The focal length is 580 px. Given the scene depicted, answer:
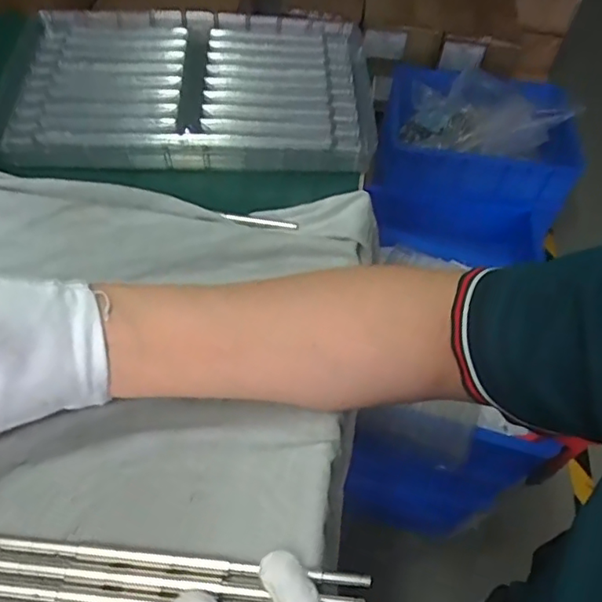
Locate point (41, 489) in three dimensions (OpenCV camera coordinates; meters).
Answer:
(-0.134, 0.098, 0.301)

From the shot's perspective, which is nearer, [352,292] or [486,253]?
[352,292]

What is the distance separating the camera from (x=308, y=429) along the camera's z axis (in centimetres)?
32.3

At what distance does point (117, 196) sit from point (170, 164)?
0.056 m

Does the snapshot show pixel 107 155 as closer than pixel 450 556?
Yes

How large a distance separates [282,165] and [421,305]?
17.6 centimetres

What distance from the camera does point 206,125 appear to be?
0.437 meters

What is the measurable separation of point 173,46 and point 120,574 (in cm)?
40.3

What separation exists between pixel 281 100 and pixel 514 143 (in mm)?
998

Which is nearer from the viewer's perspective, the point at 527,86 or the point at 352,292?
the point at 352,292

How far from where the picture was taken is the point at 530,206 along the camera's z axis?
1305mm

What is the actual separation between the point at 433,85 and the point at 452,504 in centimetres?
94.5

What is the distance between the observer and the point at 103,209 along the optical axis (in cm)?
39.6

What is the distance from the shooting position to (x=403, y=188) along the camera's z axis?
1.297 m

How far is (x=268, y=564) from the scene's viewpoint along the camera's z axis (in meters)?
0.273

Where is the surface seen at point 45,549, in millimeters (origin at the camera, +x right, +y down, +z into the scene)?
(-124, 121, 282)

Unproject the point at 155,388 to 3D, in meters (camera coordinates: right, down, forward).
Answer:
(-0.074, 0.044, 0.294)

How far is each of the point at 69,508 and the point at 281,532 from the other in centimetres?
10.9

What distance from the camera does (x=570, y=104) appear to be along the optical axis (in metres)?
1.173

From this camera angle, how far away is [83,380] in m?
0.272

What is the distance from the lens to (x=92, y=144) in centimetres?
42.7

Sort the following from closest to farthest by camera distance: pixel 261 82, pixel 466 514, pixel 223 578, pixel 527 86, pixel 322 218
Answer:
pixel 223 578
pixel 322 218
pixel 261 82
pixel 466 514
pixel 527 86

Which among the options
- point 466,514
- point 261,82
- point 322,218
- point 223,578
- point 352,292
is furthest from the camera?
point 466,514
